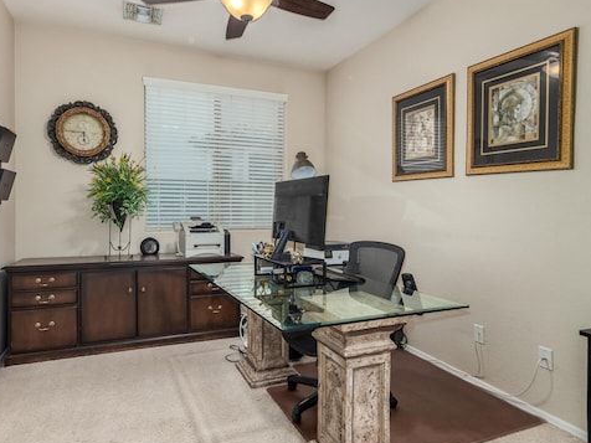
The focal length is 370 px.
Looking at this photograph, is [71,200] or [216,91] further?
[216,91]

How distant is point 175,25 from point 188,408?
313cm

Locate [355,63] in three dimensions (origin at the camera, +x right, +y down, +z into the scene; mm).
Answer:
(638, -1712, 3986)

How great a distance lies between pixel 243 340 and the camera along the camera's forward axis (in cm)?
344

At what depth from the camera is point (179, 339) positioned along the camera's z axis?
10.8ft

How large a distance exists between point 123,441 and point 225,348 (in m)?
1.38

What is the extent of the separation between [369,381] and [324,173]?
312cm

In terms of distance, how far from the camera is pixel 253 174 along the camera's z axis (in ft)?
13.7

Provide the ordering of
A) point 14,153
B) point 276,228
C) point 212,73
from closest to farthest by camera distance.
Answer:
point 276,228, point 14,153, point 212,73

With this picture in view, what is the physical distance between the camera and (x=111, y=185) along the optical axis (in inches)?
122

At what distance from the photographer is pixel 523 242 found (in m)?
2.46

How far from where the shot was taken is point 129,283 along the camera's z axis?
122 inches

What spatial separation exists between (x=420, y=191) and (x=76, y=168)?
315 cm

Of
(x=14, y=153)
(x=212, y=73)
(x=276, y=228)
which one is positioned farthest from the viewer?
(x=212, y=73)

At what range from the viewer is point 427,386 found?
2.72 meters

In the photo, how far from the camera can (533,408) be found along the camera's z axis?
2.41m

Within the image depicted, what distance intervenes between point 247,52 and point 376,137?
164 centimetres

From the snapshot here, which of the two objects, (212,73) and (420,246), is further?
(212,73)

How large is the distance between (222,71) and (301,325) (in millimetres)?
3324

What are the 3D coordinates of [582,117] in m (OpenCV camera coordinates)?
(1.57, -0.58, 2.15)

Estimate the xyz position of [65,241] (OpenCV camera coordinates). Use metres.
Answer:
(-2.18, 0.19, 3.29)

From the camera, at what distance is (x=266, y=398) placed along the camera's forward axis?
2.41 metres

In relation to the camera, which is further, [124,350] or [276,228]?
[124,350]
